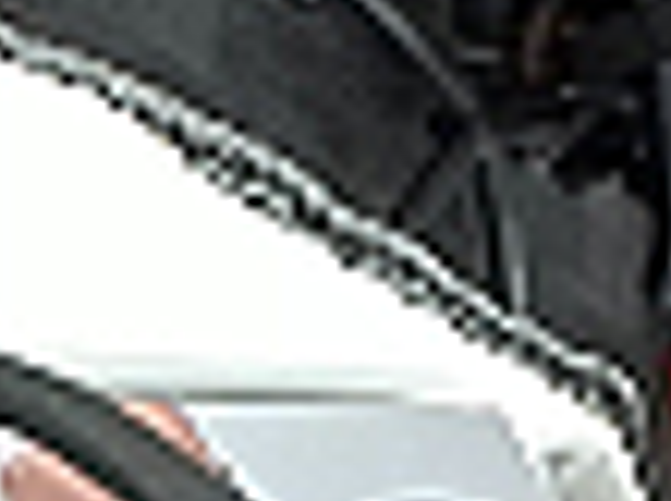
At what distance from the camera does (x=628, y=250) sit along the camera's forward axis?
2413 mm

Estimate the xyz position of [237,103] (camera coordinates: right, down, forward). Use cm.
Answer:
(-12.6, -18.4, 140.3)

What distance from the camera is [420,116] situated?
1767 millimetres

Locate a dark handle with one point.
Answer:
[140,458]

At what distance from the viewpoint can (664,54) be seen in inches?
47.51

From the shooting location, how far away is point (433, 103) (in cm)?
180.8

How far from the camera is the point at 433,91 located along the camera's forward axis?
5.938ft

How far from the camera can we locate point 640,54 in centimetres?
121.5

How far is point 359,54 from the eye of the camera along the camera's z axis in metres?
1.645

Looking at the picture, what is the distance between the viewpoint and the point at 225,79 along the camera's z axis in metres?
1.386
